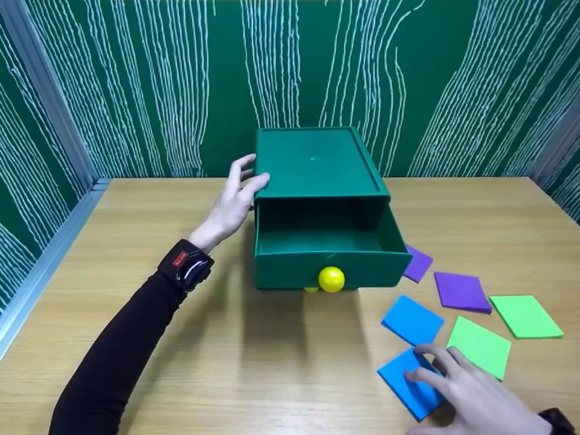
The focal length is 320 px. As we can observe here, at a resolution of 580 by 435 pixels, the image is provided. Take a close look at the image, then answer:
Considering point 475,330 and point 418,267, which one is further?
point 418,267

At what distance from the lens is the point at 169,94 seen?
2.327ft

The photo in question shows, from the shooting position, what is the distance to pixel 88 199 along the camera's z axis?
2.592 ft

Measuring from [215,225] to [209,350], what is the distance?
0.214 meters

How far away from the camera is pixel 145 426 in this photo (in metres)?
0.405

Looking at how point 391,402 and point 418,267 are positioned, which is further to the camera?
point 418,267

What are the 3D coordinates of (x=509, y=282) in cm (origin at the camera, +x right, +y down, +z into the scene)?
(39.6, 11.9, 62.6)

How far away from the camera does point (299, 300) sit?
57.1 cm

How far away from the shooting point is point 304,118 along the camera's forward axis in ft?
2.526

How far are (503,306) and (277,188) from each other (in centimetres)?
44.9

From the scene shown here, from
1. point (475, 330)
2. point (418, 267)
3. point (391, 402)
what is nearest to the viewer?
point (391, 402)

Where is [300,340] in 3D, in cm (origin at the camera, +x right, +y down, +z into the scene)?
(1.5, 19.8, 51.6)

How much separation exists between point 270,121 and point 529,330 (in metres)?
0.632

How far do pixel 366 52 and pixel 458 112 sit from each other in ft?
0.928

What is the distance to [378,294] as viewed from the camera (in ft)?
1.958

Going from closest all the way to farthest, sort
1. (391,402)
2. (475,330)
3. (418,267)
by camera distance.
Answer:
(391,402), (475,330), (418,267)

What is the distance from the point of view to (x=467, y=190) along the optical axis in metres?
0.834

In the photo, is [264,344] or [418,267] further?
[418,267]

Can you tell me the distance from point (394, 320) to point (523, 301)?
0.235m

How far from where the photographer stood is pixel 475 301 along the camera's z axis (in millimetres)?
587

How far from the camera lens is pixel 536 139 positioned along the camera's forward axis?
86.5 cm

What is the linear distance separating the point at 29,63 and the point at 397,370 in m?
0.909

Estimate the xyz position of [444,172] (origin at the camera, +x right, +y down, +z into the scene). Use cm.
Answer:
(41.3, -12.1, 91.3)
